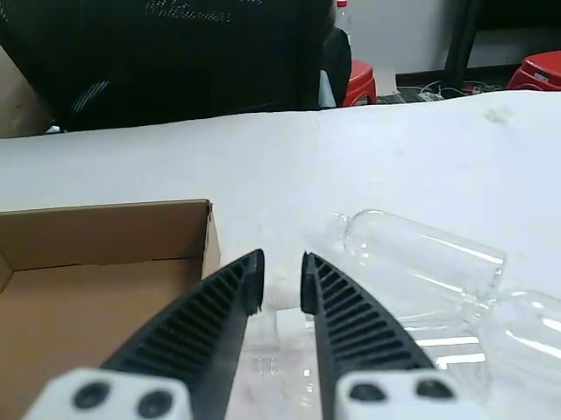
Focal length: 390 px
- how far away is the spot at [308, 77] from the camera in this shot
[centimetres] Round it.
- 62 centimetres
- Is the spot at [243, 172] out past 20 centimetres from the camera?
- Yes
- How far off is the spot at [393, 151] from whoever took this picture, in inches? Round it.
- 16 inches
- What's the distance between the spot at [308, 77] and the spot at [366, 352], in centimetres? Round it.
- 58 centimetres
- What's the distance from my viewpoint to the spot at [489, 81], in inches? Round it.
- 76 inches
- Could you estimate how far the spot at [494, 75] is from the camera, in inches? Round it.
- 75 inches
